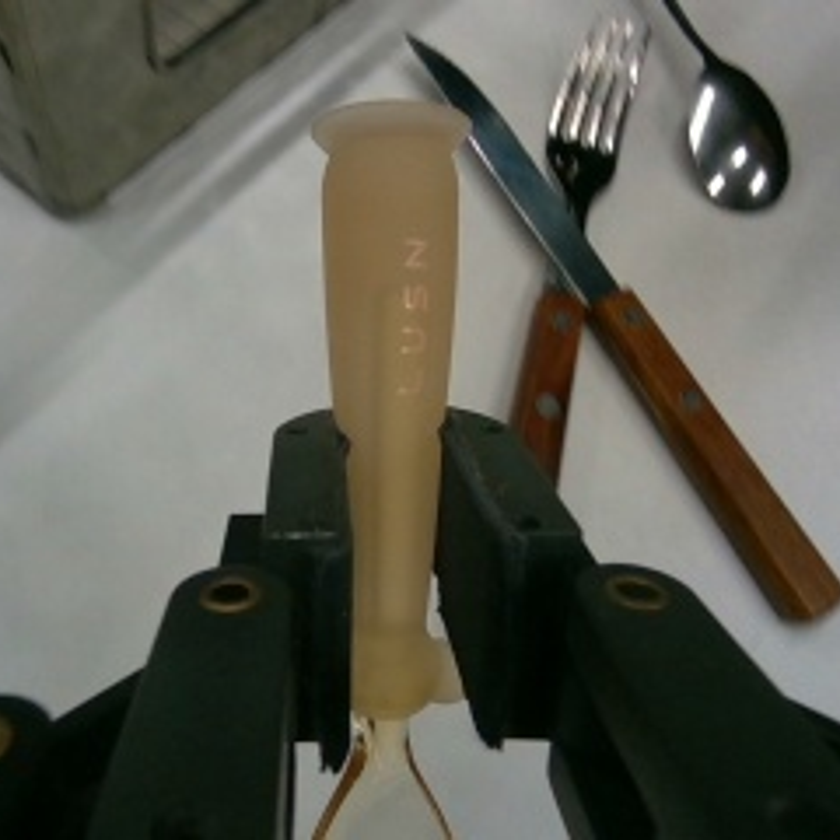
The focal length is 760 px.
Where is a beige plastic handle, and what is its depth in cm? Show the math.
Position in the image: (390, 201)
Edges: (392, 103), (392, 715)
Size in the image = 715 - 103 = 612 px
Physical size ≈ 7.1 cm
Distance from the camera = focal length × physical size / size in the image = 760 × 7.1 / 612 = 8.8 cm
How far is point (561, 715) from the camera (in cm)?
7.1
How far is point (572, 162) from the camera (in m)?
0.240
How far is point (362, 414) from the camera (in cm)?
8.6
